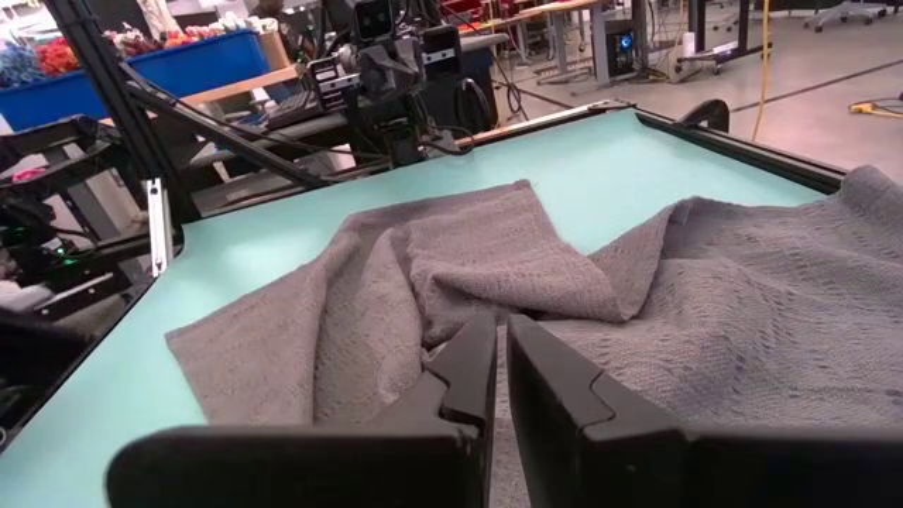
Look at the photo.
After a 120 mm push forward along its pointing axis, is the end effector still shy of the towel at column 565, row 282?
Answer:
yes
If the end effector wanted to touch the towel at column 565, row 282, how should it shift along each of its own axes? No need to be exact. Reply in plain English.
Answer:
Measured from the fingertips in the end effector's frame, the towel at column 565, row 282 lies 8 cm to the right, 9 cm down and 23 cm forward.
